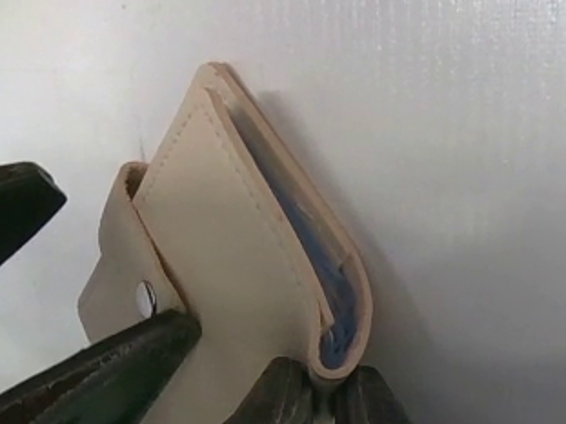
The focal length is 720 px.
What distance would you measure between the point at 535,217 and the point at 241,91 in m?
0.071

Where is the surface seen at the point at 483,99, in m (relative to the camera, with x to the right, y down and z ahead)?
(0.033, -0.018, 0.117)

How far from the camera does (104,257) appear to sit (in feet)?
0.662

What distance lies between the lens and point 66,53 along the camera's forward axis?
220 millimetres

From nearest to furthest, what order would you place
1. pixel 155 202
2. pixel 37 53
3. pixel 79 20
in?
1. pixel 155 202
2. pixel 79 20
3. pixel 37 53

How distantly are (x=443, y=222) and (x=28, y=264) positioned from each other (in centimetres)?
20.1

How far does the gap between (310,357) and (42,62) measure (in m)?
0.150

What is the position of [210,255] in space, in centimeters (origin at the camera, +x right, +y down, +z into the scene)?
(-1.6, 1.0, 15.8)

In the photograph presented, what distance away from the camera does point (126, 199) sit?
18.6cm

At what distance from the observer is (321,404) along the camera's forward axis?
0.113 metres

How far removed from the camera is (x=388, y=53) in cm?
13.0

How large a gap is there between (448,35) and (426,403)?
7.0 centimetres

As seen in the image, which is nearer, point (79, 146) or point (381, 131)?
point (381, 131)

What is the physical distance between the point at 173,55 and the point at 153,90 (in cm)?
1.4

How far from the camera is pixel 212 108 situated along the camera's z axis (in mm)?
153

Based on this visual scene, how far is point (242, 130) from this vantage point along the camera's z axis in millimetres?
156

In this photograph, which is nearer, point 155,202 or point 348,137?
point 348,137

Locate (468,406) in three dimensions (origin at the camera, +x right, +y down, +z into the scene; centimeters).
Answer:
(3.6, 3.7, 13.1)

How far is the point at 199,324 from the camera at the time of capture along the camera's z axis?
16.6cm

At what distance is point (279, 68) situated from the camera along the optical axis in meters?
0.152

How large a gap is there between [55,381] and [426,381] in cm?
7.2

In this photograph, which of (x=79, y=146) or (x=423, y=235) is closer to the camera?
(x=423, y=235)

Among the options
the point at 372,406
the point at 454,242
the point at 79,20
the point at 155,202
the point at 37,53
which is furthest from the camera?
the point at 37,53
